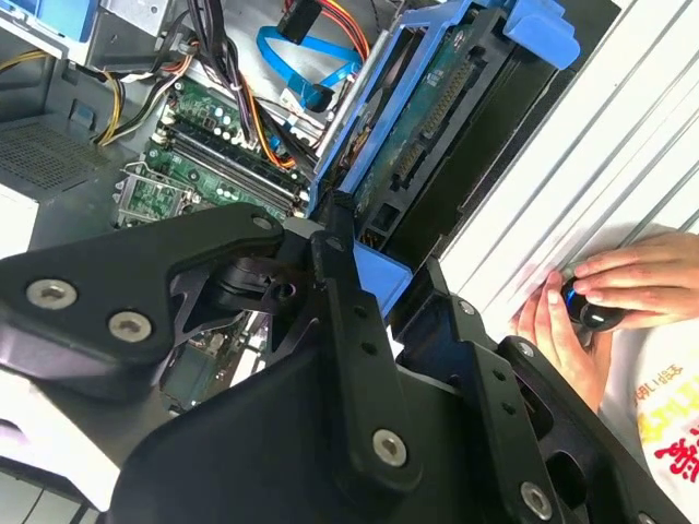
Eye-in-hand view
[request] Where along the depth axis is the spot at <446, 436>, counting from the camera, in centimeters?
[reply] Somewhere near 7.8 centimeters.
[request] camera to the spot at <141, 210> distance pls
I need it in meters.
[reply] Roughly 0.450 meters from the viewpoint.
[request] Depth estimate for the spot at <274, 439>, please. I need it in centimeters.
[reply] It's about 6.4 centimeters away.
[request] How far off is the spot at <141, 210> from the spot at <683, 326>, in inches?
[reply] Approximately 27.0 inches.
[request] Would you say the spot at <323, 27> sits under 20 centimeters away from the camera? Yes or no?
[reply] no
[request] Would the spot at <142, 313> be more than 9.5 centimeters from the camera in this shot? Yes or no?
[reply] no
